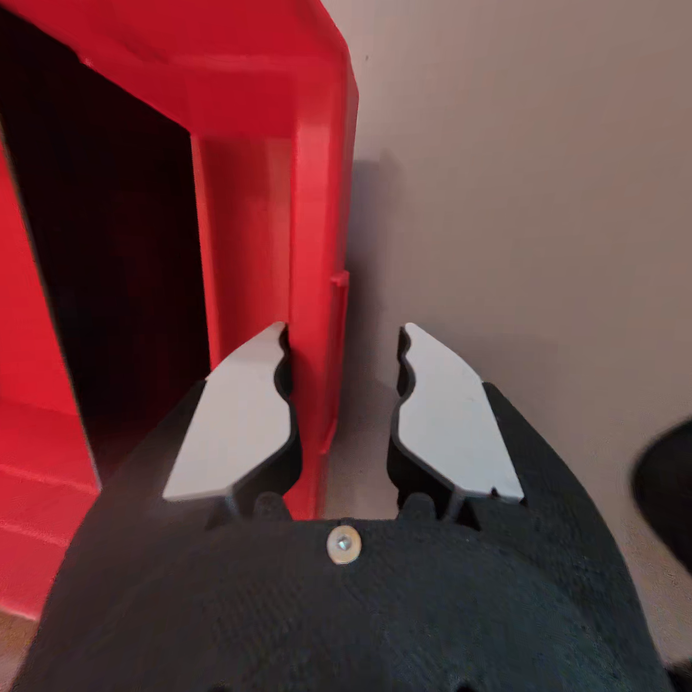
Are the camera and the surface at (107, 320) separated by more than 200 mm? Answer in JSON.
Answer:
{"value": false}
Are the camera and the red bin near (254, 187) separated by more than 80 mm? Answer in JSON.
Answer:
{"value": true}
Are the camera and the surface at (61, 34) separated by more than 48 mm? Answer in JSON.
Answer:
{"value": true}
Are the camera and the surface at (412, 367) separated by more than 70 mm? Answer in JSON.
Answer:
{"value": true}
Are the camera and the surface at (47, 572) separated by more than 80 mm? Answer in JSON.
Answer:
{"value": true}
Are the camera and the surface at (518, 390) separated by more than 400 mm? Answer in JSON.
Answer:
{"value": false}
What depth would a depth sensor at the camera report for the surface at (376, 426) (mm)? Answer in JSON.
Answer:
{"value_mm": 180}
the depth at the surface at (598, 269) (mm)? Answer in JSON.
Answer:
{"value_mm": 130}
